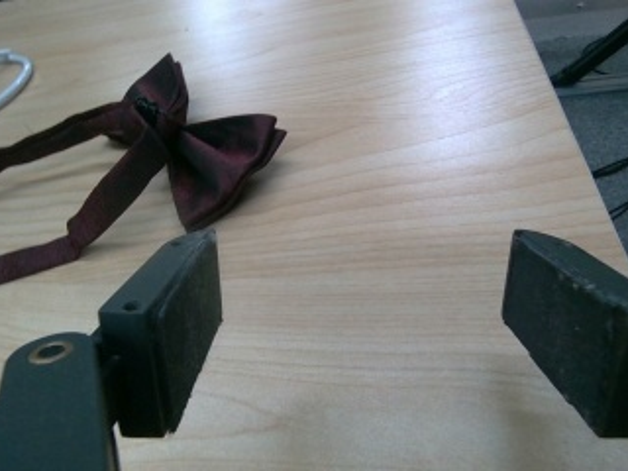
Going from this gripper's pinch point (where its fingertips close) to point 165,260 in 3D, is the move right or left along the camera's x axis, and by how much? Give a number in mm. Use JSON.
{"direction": "left", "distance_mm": 42}

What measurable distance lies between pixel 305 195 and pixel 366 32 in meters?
0.143

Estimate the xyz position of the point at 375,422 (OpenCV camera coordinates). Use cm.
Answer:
(1.6, 5.0, 11.3)

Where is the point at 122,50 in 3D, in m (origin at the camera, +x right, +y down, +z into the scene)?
(-0.146, -0.142, 0.329)

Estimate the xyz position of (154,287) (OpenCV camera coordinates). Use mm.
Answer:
(-28, 9, 75)

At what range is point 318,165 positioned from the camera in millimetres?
188

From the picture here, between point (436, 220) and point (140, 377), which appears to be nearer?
point (140, 377)

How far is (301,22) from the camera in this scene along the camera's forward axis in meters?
0.293

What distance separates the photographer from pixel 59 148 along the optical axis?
244mm

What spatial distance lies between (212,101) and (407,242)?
155 mm

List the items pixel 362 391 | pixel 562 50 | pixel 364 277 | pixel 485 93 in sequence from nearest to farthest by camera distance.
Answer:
pixel 362 391, pixel 364 277, pixel 485 93, pixel 562 50

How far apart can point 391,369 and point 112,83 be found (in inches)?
10.78

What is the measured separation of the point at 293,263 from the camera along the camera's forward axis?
0.155m

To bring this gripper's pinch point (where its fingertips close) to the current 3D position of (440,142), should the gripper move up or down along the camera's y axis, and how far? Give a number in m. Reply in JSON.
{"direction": "up", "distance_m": 0.046}

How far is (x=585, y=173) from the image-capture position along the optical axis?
15.1 cm

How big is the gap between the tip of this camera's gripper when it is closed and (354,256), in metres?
0.039

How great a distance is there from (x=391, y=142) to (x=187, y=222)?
0.094m

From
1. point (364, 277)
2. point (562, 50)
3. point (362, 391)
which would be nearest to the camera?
point (362, 391)

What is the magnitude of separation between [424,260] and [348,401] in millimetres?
53

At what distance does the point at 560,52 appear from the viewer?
1343 millimetres

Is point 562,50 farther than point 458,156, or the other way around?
point 562,50

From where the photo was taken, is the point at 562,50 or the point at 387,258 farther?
the point at 562,50

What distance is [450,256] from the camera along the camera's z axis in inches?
5.57

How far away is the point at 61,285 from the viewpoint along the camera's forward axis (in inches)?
6.86

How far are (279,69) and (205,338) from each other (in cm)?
20.3

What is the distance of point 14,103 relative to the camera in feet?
1.016

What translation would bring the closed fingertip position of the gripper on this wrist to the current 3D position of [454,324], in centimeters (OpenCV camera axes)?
(2.9, 2.0, 1.3)
